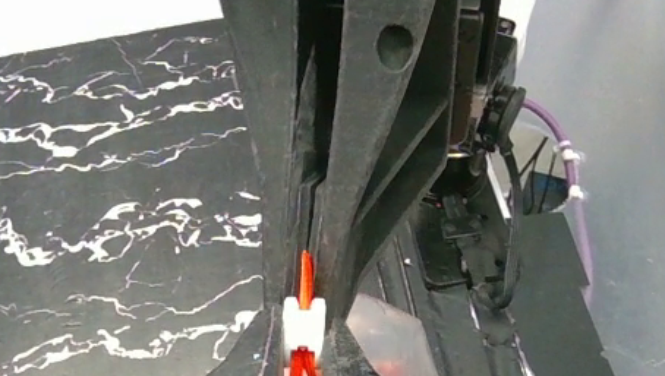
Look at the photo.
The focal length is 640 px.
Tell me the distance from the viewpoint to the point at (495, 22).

176 millimetres

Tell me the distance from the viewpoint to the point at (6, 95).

590 millimetres

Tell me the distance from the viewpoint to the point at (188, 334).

439 millimetres

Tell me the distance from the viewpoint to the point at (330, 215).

146 millimetres

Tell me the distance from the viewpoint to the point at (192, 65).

601 millimetres

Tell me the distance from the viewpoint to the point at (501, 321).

435 millimetres

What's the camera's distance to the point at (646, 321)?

431 millimetres

